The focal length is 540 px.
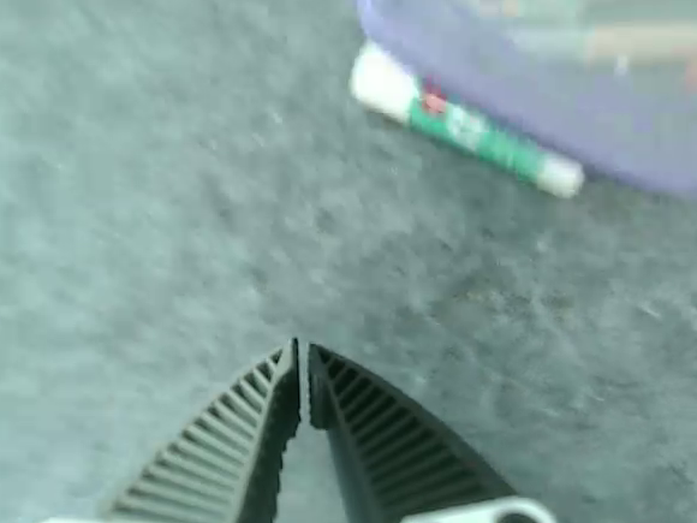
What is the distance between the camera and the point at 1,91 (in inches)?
8.15

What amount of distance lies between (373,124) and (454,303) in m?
0.072

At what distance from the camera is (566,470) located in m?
0.158

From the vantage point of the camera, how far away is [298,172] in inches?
7.57

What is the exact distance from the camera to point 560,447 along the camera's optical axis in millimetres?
160

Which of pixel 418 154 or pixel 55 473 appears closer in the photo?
pixel 55 473

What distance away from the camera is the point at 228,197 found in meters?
0.190

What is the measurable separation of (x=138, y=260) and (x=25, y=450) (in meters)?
0.068

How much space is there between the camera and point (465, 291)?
176 mm

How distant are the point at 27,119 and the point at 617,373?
0.223m

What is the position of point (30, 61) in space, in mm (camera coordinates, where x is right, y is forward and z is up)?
(-123, 211, 77)

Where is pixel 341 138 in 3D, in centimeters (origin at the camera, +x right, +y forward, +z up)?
(-0.2, 19.6, 4.4)

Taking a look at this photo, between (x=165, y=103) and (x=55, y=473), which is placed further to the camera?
(x=165, y=103)

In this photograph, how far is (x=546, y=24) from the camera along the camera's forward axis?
0.207 metres

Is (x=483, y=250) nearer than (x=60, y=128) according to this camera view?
Yes

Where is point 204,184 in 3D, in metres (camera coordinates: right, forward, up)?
(-0.051, 0.192, 0.027)

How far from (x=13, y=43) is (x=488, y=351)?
8.41 inches

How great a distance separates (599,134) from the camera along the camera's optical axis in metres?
0.191

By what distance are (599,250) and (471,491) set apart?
0.121 meters

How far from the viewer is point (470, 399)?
0.165 meters

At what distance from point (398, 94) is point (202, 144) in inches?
2.85
